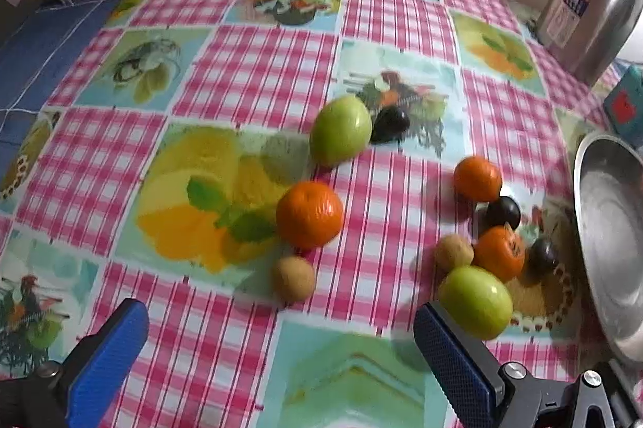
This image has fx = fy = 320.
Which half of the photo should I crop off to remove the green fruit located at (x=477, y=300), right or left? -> right
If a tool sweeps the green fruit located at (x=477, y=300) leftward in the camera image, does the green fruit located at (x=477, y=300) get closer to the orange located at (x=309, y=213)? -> yes
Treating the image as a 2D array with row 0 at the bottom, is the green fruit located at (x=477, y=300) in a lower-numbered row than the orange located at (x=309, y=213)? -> yes
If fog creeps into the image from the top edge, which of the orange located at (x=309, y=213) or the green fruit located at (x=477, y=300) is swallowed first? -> the orange
